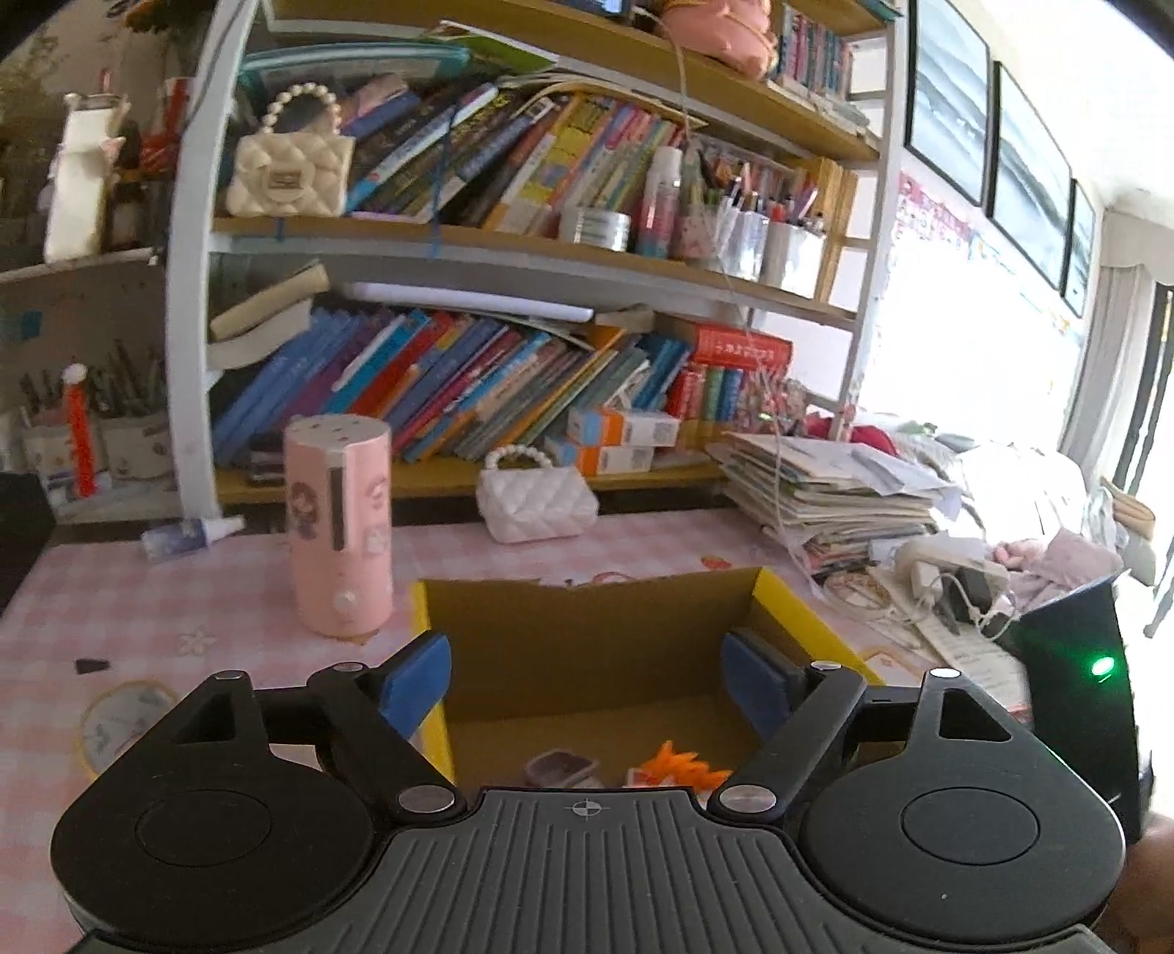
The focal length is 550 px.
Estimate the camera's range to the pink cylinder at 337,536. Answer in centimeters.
~36.3cm.
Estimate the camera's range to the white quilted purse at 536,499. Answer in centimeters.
~59.7cm.
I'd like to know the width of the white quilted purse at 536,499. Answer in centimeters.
~12.9cm.
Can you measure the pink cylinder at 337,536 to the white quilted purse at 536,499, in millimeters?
~266mm.
